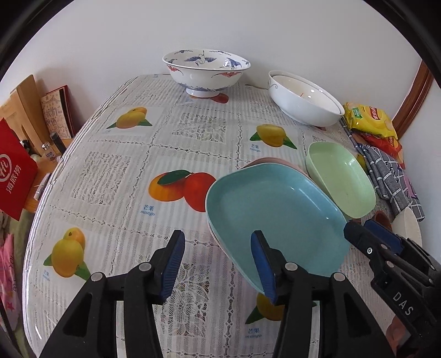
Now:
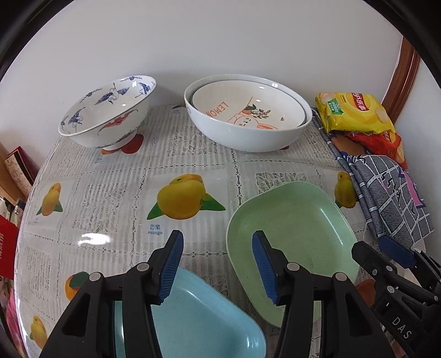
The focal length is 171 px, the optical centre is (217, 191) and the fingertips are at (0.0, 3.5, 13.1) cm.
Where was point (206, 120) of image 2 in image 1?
[285, 93]
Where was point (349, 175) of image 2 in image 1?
[363, 157]
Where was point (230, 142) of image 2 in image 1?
[296, 112]
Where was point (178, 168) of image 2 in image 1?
[262, 119]
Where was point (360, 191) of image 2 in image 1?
[370, 167]
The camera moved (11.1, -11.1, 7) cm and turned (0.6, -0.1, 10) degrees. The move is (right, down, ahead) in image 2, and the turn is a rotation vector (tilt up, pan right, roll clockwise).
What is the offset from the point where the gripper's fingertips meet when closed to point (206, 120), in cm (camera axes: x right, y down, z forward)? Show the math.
Match in image 1: (285, 93)
Lens distortion: too large to triangulate
Depth ≈ 18.3 cm
Right of the camera ≈ -1.3 cm
Down from the camera ≈ -8.1 cm
Offset = (right, down, depth) - fingertips = (-1.3, -8.1, 18.3) - (0.0, 3.5, 13.1) = (-1.3, -11.6, 5.2) cm
Between the fingers? no
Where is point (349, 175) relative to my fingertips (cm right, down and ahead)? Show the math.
Match in image 1: (363, 157)
Lens distortion: too large to triangulate
Depth ≈ 21.7 cm
Right of the camera ≈ 21.6 cm
Down from the camera ≈ -2.7 cm
Offset = (right, down, depth) - fingertips = (21.6, -2.7, 21.7) - (0.0, 3.5, 13.1) = (21.6, -6.2, 8.6) cm
Between the fingers? no
